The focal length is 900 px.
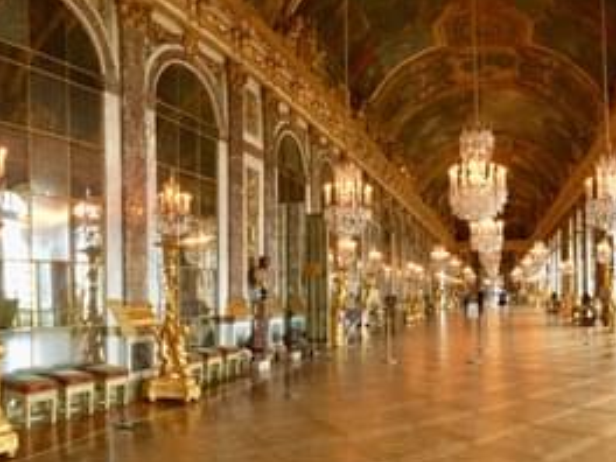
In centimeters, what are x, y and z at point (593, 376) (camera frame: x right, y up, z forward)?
(442, -229, 1354)

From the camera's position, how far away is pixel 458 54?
102ft

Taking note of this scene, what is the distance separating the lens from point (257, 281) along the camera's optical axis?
1718 centimetres

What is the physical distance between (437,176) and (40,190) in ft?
155

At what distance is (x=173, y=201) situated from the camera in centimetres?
1263

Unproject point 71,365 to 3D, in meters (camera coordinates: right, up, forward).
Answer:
(-2.80, -1.63, 11.81)

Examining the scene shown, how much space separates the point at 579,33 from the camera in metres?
26.3

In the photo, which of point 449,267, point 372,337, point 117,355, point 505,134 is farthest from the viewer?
point 449,267

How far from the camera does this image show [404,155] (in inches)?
1724

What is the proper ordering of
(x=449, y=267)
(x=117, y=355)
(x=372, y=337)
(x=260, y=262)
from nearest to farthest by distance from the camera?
(x=117, y=355) → (x=260, y=262) → (x=372, y=337) → (x=449, y=267)

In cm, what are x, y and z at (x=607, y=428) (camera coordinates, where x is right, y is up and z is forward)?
(299, -200, 873)

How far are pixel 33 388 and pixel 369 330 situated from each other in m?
19.6

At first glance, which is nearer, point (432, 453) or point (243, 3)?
point (432, 453)

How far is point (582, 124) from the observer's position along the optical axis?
35768 millimetres

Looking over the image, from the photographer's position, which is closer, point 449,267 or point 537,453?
point 537,453

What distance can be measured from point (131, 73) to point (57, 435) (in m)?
5.45

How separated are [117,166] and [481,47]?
2017 centimetres

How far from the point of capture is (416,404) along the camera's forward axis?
11.0m

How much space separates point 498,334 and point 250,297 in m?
11.5

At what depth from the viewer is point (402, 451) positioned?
26.2 ft

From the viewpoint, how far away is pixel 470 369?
605 inches

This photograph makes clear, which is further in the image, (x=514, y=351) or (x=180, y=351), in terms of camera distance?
(x=514, y=351)

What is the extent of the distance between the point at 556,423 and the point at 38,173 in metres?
6.76
